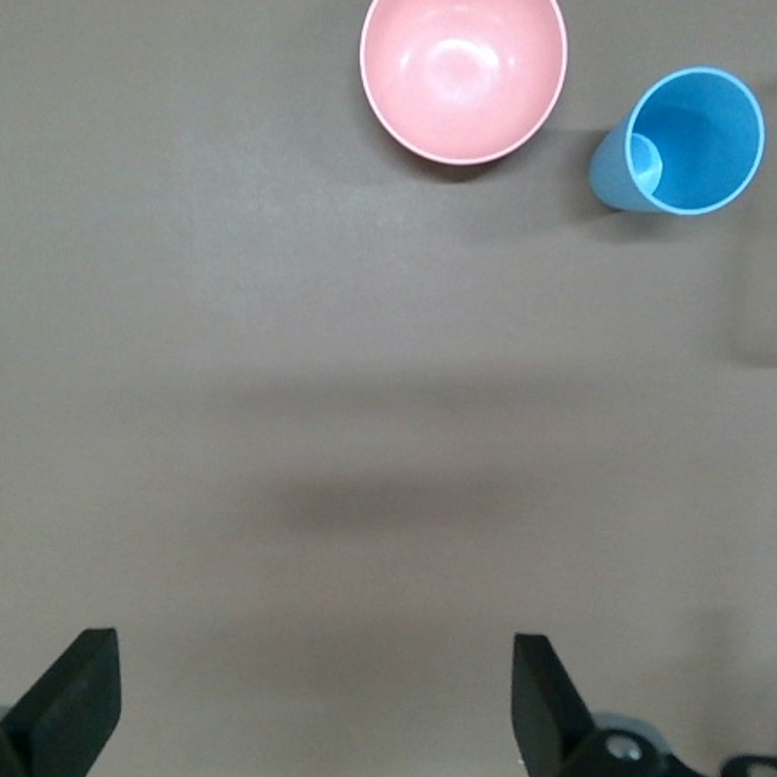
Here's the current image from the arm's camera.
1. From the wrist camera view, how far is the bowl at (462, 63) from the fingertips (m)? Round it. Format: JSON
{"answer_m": 0.43}
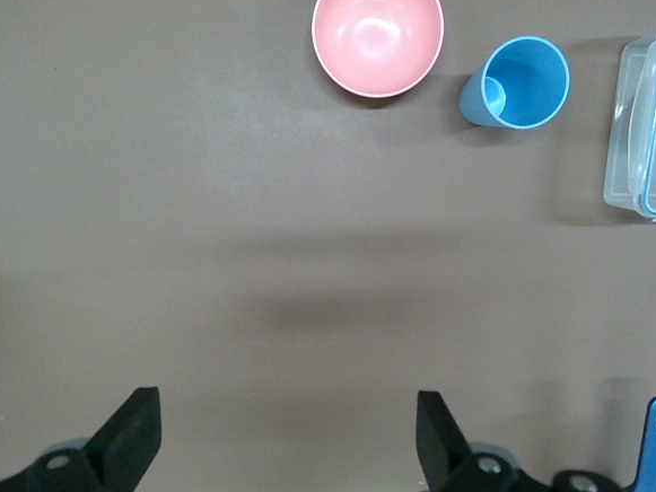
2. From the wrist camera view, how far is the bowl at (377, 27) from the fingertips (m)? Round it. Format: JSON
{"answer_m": 0.44}
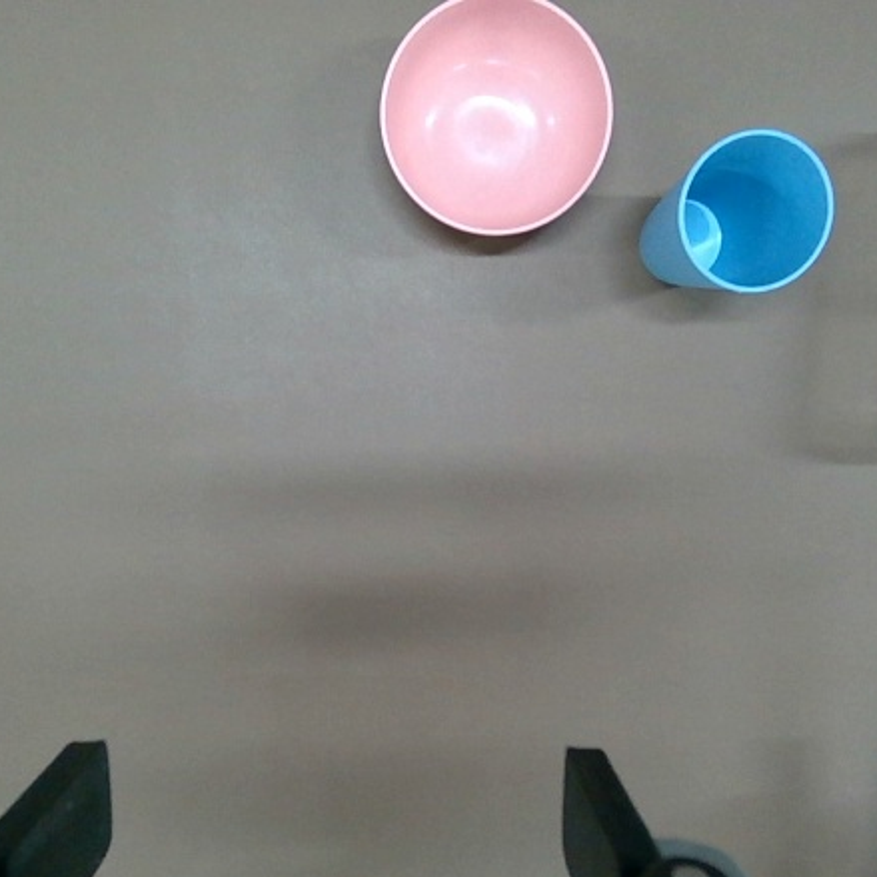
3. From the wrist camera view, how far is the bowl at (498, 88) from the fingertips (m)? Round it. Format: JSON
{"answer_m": 0.44}
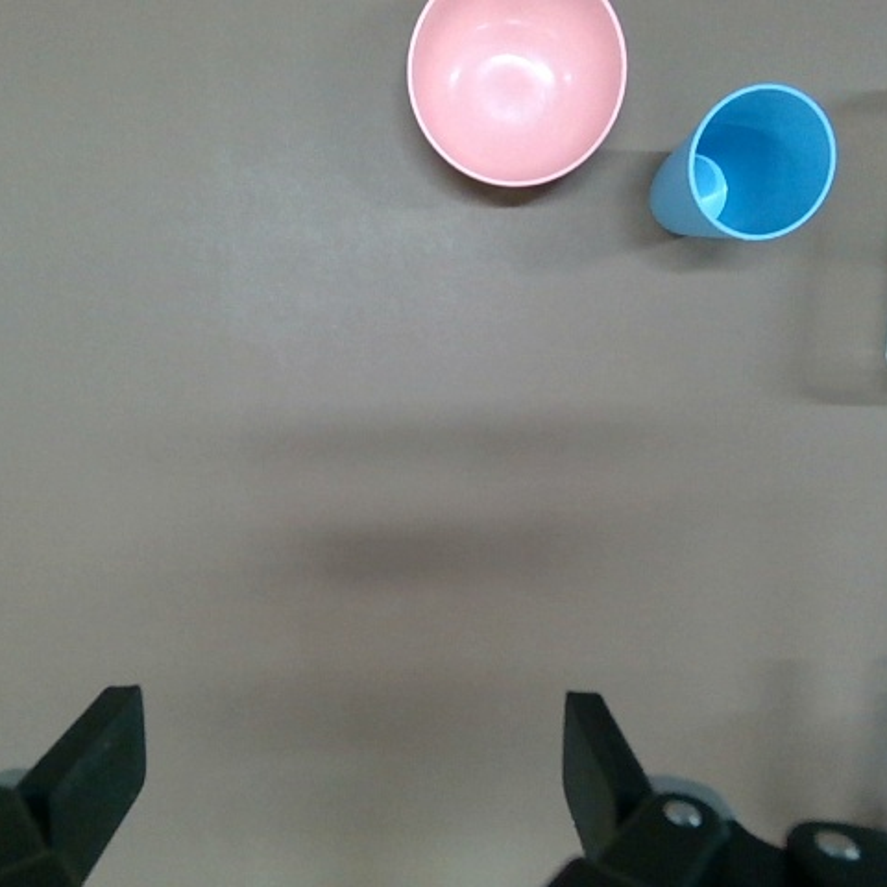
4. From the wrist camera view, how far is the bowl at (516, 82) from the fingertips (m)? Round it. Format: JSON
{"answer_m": 0.44}
